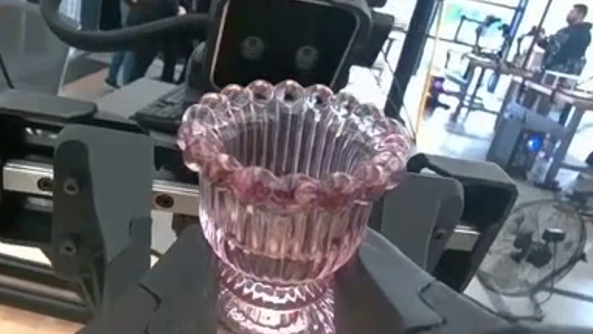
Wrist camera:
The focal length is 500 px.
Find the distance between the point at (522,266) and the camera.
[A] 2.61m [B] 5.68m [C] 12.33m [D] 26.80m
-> [A]
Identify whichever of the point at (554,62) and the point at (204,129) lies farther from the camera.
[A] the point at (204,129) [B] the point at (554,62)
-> [B]
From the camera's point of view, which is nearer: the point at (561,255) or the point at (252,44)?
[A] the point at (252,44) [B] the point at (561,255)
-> [A]
